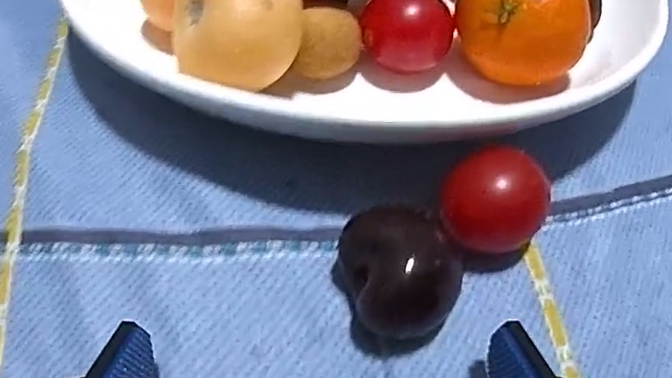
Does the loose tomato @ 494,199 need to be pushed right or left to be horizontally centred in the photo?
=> left
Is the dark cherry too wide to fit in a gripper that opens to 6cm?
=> no
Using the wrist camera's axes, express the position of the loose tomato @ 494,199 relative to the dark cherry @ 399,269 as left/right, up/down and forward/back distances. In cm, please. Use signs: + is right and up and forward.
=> (+2.6, +1.6, +1.1)
